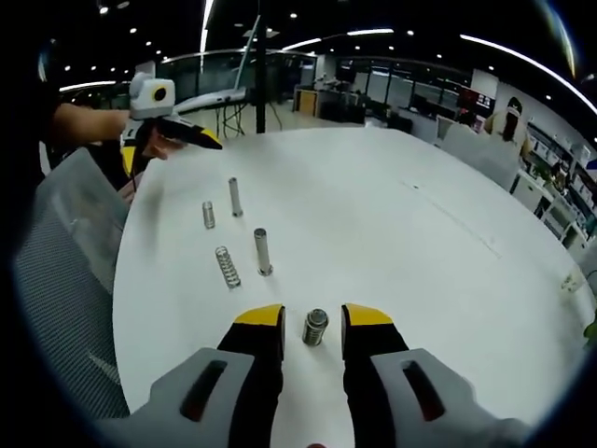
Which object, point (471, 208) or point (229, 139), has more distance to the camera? point (229, 139)
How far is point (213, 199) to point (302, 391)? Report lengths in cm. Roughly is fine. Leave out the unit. 31
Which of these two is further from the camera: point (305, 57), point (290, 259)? point (305, 57)
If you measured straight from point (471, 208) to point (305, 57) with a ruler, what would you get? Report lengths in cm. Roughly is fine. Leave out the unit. 635
